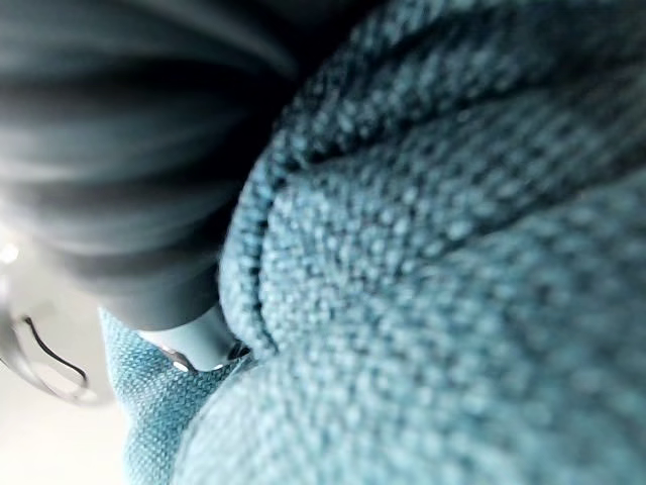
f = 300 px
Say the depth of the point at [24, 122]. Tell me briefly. I'd say 4.3 cm.
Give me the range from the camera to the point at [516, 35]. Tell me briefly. It's 4.1 cm away.
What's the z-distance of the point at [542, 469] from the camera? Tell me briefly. 3.8 cm.
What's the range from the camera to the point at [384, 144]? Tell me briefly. Looks like 5.3 cm.
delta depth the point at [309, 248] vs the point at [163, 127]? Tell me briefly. 2.9 cm more distance.
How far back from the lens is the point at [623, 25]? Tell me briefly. Roughly 4.0 cm from the viewpoint.
